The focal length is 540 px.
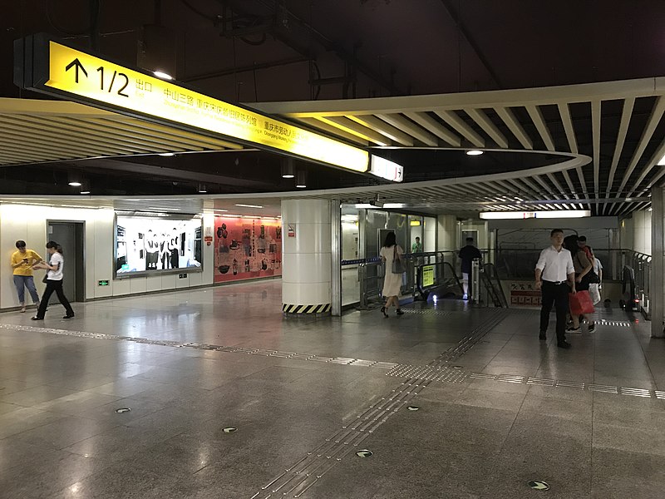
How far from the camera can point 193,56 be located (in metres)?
6.24

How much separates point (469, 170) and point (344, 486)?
31.8ft

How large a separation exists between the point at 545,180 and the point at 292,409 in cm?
613

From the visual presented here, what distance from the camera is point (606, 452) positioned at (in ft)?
12.9

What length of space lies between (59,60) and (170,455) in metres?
2.77

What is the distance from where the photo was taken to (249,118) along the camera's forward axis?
4238mm

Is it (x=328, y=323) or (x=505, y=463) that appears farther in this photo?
(x=328, y=323)

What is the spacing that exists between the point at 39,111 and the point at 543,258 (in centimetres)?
665

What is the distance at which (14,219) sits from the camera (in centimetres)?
1245

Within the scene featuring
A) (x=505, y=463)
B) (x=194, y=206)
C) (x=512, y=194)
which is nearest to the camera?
(x=505, y=463)

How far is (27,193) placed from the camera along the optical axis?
1134 cm

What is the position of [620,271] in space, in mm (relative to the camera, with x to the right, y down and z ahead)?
(8501, 650, 15836)

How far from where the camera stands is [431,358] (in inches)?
279

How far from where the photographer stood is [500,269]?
19.6 metres

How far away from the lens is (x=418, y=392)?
5492 mm

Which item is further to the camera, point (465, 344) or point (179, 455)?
point (465, 344)

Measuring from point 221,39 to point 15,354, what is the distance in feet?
17.3

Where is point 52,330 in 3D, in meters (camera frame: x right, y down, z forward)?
(-5.04, 1.46, 9.67)

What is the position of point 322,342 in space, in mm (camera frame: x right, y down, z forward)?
(-161, 1437, 8320)

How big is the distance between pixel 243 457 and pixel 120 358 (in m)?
4.06

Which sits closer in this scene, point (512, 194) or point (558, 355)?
point (558, 355)

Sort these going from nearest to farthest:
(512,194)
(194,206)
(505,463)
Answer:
(505,463) → (512,194) → (194,206)

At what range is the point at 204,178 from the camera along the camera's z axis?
1232cm
